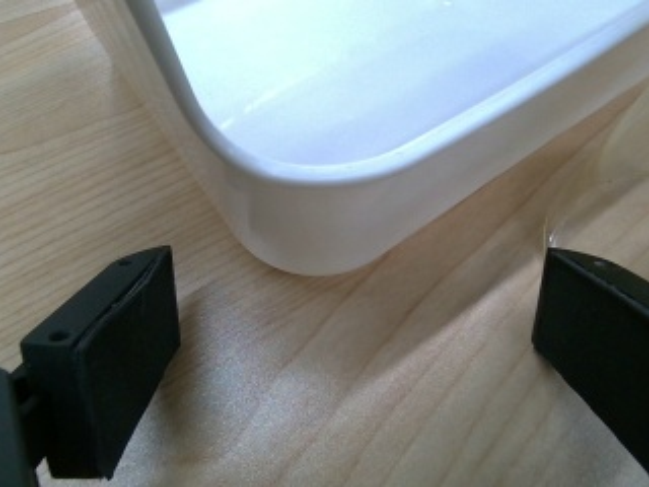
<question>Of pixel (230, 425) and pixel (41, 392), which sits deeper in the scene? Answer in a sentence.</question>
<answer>Pixel (230, 425), it's more distant.</answer>
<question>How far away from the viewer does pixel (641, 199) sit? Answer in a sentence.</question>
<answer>The depth is 0.126 meters.</answer>
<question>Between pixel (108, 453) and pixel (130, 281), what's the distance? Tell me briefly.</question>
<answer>Looks like 0.027 meters.</answer>
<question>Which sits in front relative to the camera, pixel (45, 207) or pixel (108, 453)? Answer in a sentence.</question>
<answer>It's pixel (108, 453).</answer>
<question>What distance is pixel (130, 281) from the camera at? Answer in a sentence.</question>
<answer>It's 0.075 meters away.</answer>
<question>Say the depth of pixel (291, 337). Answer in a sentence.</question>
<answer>The depth is 0.106 meters.</answer>
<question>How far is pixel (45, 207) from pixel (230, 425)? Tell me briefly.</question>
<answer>~0.081 meters</answer>
